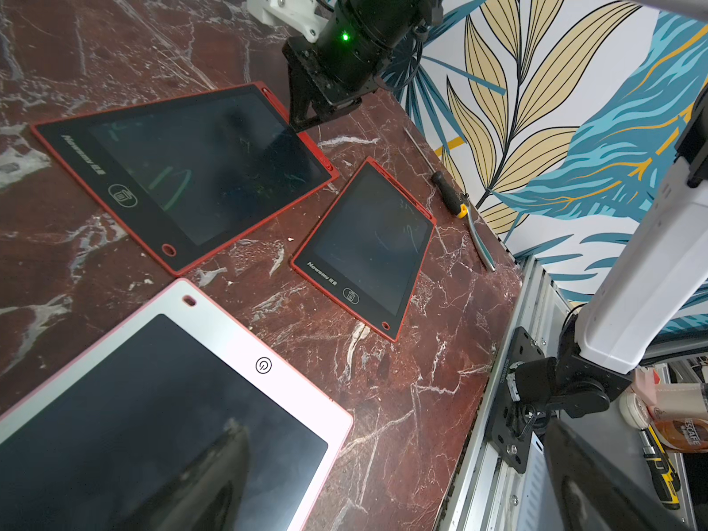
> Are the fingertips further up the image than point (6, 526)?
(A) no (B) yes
B
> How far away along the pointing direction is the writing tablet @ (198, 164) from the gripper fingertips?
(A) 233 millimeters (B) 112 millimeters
A
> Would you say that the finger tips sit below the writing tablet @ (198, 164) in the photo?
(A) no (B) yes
B
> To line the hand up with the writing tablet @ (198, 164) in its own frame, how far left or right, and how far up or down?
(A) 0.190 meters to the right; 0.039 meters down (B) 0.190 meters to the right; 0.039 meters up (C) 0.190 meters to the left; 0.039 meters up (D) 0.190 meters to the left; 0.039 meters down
C
